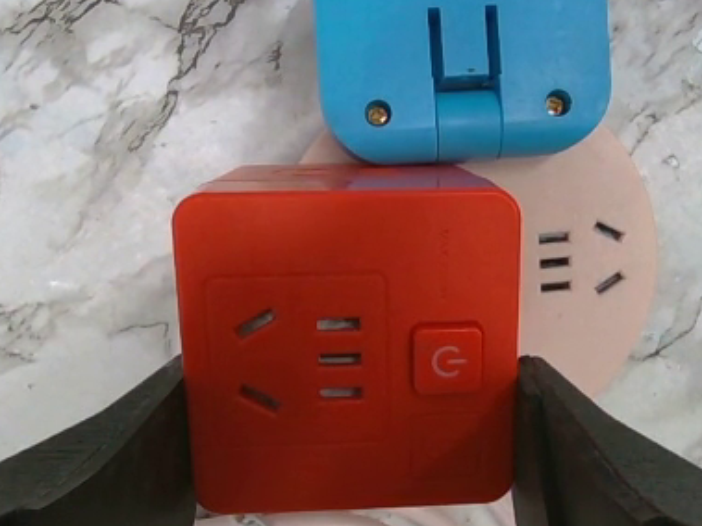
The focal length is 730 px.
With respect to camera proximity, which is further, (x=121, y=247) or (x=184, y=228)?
(x=121, y=247)

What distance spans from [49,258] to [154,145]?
0.045 m

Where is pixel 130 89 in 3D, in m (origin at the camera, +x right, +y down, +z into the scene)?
(-0.060, -0.047, 0.204)

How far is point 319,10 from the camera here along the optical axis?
0.159 meters

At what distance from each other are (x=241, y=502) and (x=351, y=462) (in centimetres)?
2.1

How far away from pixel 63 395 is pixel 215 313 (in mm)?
119

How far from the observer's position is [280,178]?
14.9 cm

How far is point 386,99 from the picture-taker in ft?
0.520

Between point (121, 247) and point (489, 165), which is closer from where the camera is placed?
point (489, 165)

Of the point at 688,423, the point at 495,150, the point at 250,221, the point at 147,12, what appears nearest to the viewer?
the point at 250,221

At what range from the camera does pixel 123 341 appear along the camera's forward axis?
218mm

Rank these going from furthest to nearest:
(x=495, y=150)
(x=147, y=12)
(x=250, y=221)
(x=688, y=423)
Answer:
1. (x=688, y=423)
2. (x=147, y=12)
3. (x=495, y=150)
4. (x=250, y=221)

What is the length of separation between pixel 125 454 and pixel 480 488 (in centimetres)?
6.6

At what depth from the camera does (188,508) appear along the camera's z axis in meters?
0.128

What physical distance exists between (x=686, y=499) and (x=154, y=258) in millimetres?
168

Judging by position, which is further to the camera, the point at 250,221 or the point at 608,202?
the point at 608,202

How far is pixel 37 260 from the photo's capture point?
21.3 cm

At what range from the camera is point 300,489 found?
13.2 centimetres

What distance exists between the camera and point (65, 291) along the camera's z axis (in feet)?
0.705

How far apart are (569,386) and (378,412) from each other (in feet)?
0.111

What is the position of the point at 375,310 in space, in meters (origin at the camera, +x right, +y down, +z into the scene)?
(0.004, 0.008, 0.125)

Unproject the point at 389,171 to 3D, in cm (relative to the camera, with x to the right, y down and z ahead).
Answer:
(0.9, -2.0, 15.7)

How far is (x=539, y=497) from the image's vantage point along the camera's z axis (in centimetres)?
11.5
